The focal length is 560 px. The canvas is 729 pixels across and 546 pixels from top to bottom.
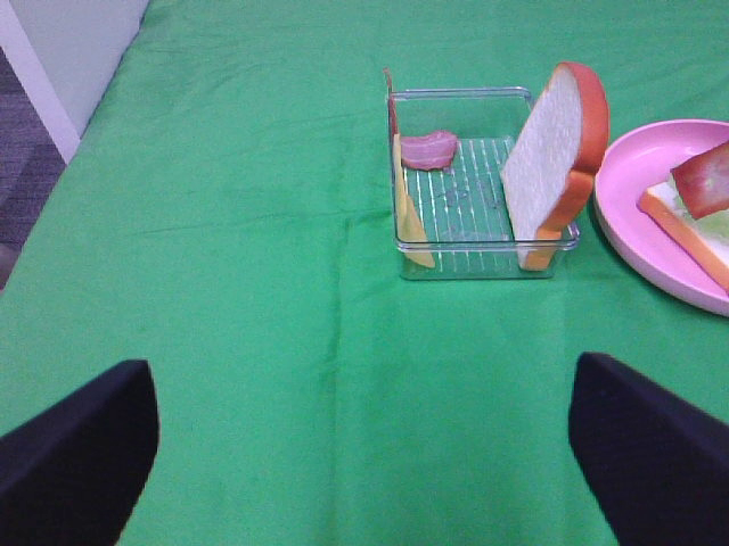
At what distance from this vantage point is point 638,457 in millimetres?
96

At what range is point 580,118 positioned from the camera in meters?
0.365

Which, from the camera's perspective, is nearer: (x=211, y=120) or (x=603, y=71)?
(x=211, y=120)

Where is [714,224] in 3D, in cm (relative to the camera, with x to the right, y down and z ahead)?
(26.8, -1.8, 43.2)

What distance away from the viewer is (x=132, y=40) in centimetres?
68.6

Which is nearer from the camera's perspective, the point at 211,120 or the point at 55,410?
the point at 55,410

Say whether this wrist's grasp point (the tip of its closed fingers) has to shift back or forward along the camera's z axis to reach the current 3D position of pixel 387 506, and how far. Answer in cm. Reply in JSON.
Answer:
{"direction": "forward", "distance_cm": 21.7}

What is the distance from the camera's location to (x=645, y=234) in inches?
18.32

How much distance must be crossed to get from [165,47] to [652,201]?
1.815 ft

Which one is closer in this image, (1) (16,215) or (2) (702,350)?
(2) (702,350)

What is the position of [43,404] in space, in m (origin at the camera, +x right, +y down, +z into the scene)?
(-0.215, 0.106, 0.384)

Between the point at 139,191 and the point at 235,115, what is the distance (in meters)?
0.132

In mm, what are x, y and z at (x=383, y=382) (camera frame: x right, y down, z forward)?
(15, 93, 388)

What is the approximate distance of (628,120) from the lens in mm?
568

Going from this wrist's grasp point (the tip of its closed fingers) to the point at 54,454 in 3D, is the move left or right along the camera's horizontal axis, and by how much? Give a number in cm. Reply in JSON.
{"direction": "left", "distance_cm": 4.5}

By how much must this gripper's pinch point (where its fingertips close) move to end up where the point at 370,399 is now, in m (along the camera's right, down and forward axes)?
(0.006, 0.071, 0.260)

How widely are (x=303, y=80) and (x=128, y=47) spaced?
225 mm

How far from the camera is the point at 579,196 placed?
380 millimetres

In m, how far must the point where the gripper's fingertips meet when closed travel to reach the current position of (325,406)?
0.270

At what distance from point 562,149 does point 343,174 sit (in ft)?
0.674

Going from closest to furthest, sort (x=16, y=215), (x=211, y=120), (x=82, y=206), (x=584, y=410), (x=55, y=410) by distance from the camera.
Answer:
(x=55, y=410) → (x=584, y=410) → (x=82, y=206) → (x=211, y=120) → (x=16, y=215)

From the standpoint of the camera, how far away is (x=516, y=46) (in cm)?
66.0

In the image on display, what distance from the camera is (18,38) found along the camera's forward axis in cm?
51.4

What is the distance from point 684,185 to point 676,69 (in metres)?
0.253

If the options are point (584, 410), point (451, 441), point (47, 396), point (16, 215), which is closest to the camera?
point (584, 410)

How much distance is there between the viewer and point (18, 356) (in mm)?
407

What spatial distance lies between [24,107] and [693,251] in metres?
1.778
